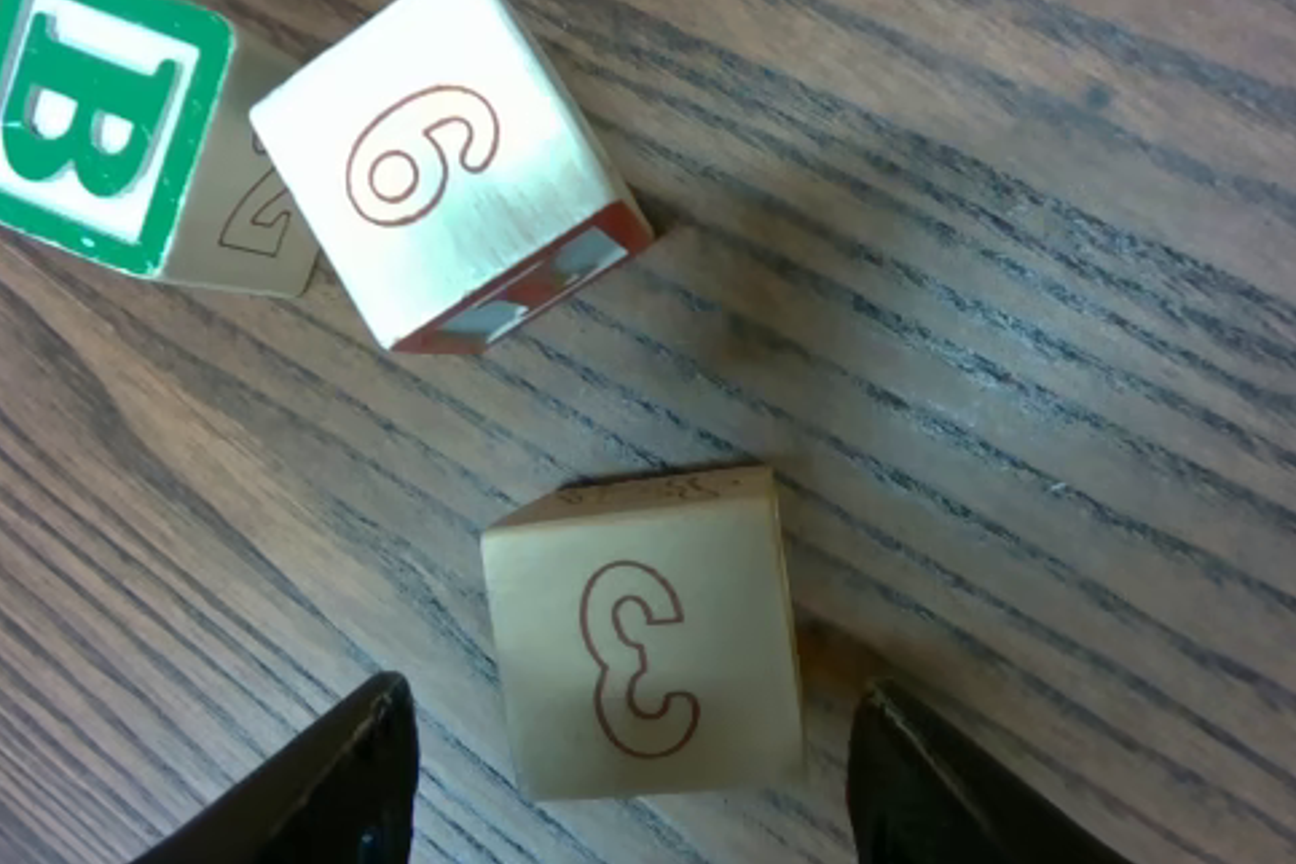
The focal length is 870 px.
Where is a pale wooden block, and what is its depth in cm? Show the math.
Location: (465, 205)
Endpoints: (322, 245), (564, 95)
Apparent span = sqrt((564 - 322)**2 + (245 - 95)**2) = 285 px
Physical span ~ 2.9 cm
Distance = focal length * physical span / apparent span = 870 * 2.9 / 285 = 8.9 cm
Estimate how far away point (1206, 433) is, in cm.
10.5
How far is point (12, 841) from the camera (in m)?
0.136
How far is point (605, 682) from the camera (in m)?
0.087
